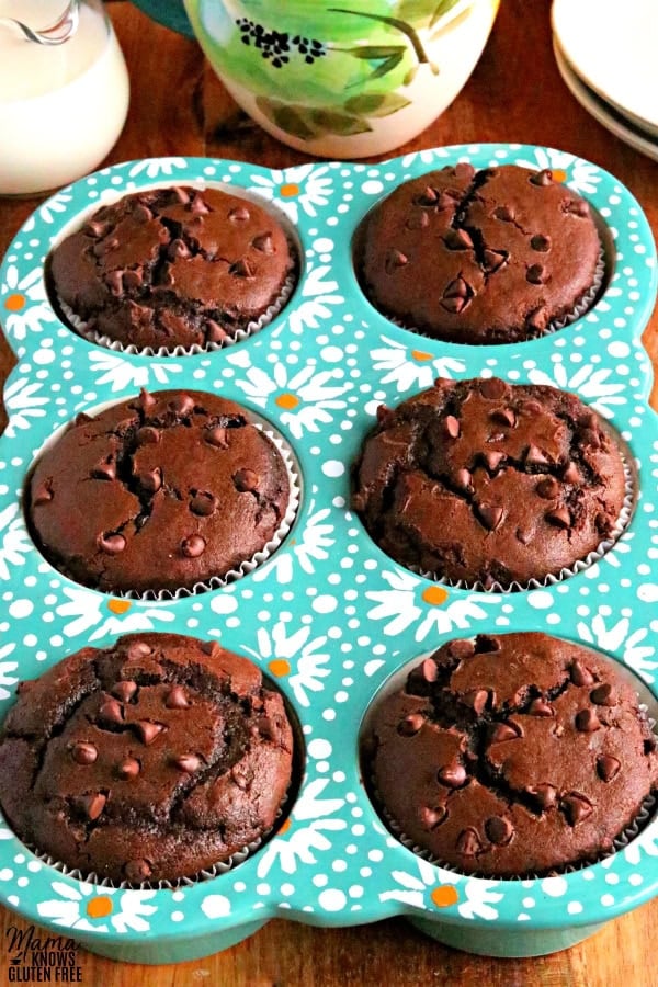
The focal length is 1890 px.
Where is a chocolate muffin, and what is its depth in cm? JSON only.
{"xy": [490, 483], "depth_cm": 54.3}
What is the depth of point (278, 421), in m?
0.574
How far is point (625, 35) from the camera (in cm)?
70.1
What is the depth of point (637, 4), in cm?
71.3
